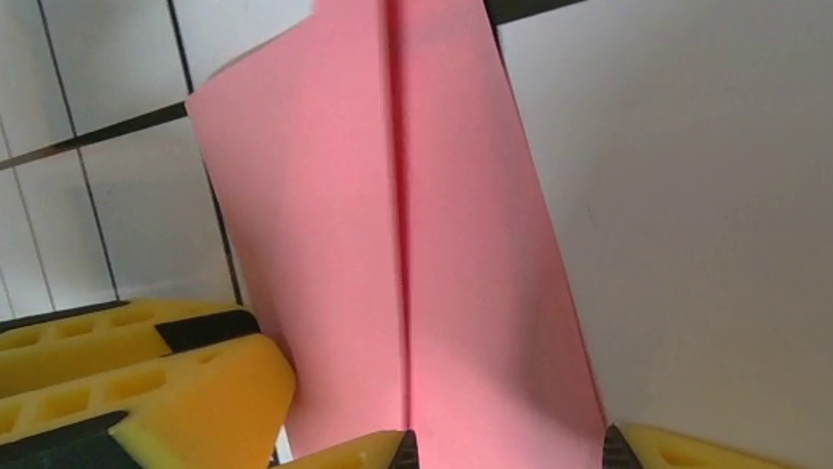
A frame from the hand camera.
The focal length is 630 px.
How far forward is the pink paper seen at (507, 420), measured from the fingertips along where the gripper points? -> 1.1 cm
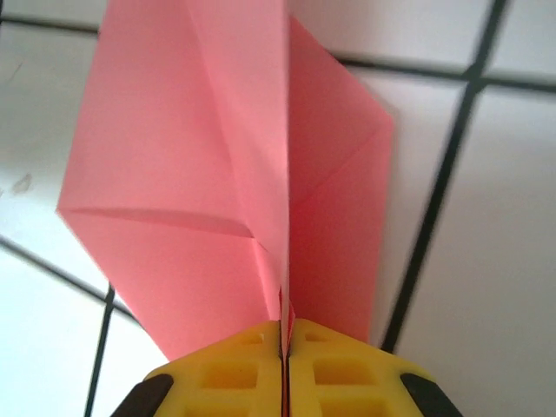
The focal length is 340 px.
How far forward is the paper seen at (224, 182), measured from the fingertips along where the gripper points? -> 3.5 cm
